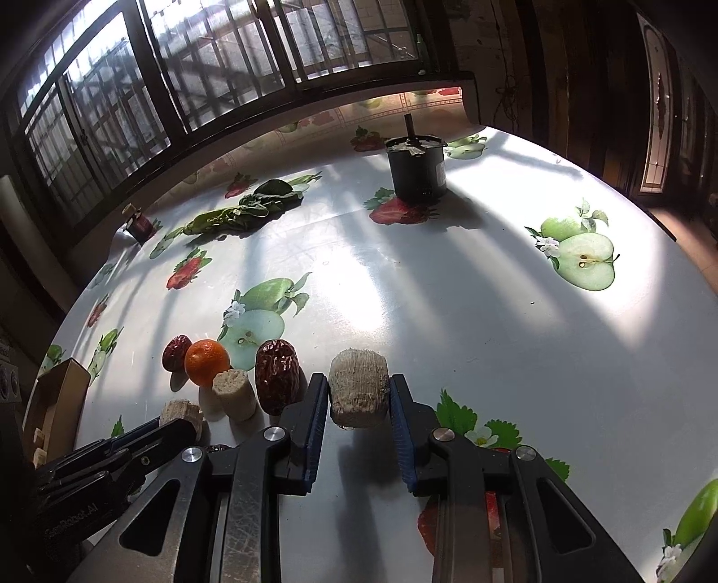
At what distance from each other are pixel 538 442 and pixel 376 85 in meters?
1.188

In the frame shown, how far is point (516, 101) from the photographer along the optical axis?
0.804 metres

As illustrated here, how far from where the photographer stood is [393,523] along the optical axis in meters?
0.093

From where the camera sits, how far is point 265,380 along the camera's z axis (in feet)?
0.449

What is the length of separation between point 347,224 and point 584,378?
0.233 metres

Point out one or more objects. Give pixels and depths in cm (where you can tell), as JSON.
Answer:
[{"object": "mandarin", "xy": [206, 362], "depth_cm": 15.5}, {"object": "chunk", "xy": [234, 395], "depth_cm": 13.5}, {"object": "date", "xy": [277, 376], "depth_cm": 13.7}, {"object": "cardboard box", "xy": [53, 411]}, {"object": "black pot", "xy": [416, 168], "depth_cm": 23.1}]

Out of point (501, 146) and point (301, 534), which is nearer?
point (301, 534)

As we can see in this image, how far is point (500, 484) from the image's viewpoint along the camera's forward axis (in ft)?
0.202

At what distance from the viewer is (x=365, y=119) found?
16.54 inches

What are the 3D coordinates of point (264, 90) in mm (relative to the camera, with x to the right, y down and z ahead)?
(-401, -980, 895)

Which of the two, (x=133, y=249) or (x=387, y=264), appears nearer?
(x=387, y=264)

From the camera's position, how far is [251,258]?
0.263 m

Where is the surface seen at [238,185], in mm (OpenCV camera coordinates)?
(-230, -246, 470)

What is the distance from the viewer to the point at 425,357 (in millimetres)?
146

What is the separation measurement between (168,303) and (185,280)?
0.116 ft

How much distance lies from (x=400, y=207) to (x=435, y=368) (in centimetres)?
17.8

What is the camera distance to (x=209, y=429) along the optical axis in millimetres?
146
